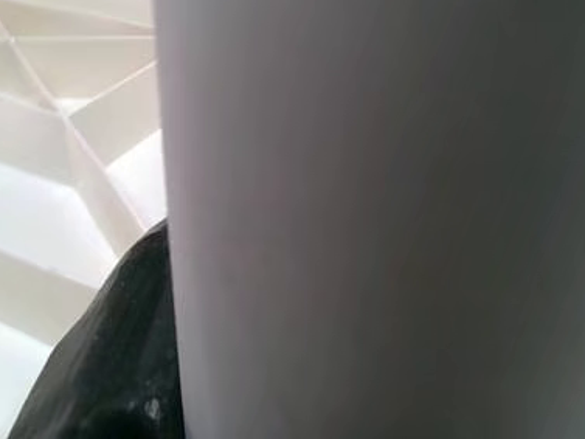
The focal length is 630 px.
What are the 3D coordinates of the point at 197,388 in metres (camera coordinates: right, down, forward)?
(-0.009, 0.016, 0.061)

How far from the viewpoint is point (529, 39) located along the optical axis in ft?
0.143

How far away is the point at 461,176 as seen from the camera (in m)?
0.049

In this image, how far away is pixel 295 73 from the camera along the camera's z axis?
4.8cm

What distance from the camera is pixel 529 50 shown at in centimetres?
4.4

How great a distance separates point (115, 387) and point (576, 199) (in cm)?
4.4

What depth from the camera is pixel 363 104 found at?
4.8cm

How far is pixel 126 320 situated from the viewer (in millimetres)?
65

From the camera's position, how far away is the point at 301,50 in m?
0.047

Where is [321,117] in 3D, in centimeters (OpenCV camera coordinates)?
(0.2, -0.8, 4.9)

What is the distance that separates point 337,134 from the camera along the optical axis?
0.049 meters

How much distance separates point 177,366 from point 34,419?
0.014 meters

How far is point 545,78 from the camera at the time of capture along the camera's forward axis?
0.148 feet

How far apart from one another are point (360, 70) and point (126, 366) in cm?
3.6

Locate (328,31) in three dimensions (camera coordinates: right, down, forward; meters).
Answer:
(0.003, -0.014, 0.046)
